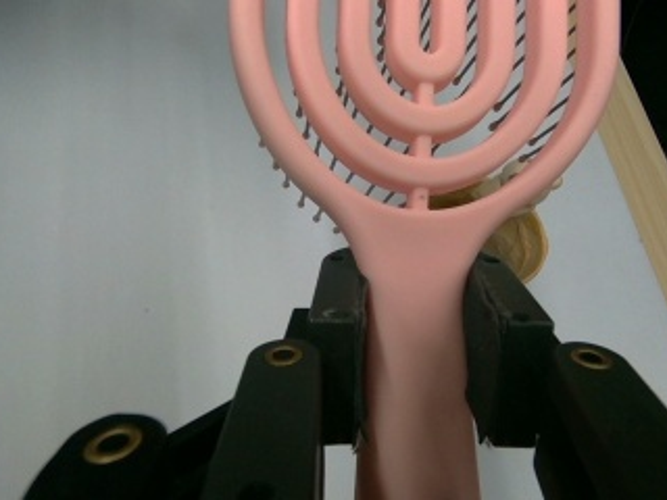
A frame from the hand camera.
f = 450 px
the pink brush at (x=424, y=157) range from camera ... 86 millimeters
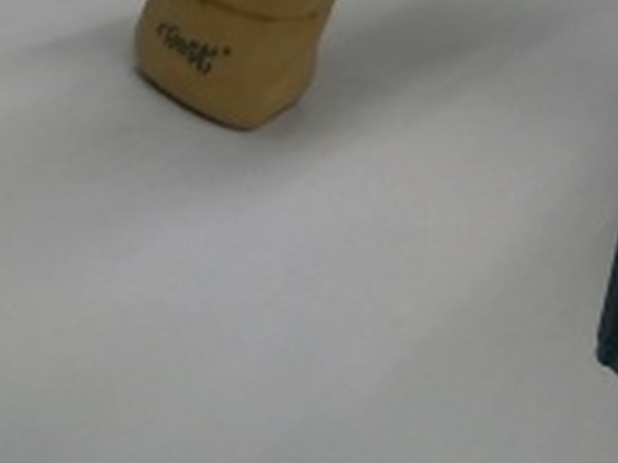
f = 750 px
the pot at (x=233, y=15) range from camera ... 299 millimeters
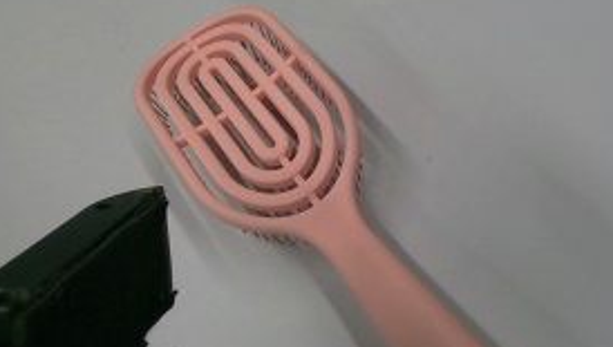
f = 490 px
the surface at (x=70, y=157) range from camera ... 251 millimeters
